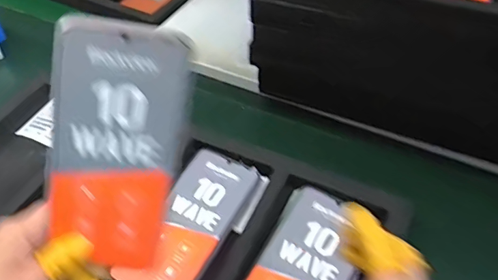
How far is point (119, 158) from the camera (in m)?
0.278
